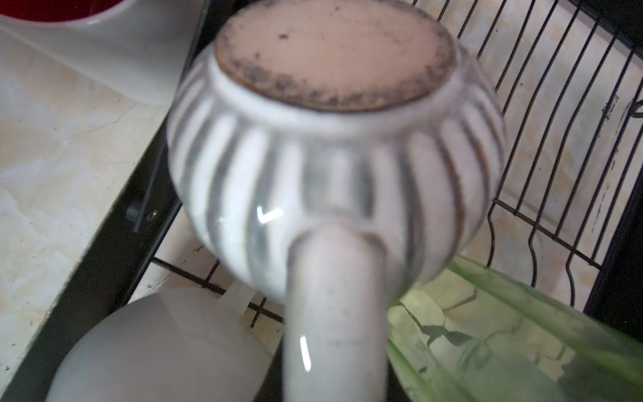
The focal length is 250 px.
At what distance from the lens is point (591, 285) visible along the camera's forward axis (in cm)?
18.2

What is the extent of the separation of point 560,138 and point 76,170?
331mm

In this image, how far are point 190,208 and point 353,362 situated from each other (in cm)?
5.1

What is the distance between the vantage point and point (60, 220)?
0.523 ft

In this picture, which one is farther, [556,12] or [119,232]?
[556,12]

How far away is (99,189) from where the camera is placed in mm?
161

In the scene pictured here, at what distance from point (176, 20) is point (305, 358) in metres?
0.128

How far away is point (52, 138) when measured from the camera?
157 millimetres

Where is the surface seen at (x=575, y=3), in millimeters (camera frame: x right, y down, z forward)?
(182, -132, 168)

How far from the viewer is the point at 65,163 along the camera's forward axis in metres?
0.158

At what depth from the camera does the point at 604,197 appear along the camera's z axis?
0.588 ft

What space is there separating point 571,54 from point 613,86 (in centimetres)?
4.2

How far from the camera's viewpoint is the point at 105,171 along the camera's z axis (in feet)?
0.528

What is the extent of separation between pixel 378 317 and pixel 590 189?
230mm

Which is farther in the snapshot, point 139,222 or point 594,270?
point 594,270

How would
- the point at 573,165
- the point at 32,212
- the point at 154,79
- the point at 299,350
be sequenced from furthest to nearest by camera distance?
the point at 573,165 > the point at 32,212 > the point at 154,79 > the point at 299,350

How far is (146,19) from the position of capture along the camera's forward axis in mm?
95

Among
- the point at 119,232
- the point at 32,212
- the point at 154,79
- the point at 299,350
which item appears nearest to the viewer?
the point at 299,350

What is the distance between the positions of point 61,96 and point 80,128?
0.072 ft

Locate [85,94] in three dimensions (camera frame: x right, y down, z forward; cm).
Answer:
(-14.9, -6.3, 15.8)

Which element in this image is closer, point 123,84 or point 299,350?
point 299,350

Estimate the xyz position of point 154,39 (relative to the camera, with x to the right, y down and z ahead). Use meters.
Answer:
(-0.071, -0.064, 0.104)

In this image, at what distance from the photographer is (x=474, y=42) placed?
0.168 metres
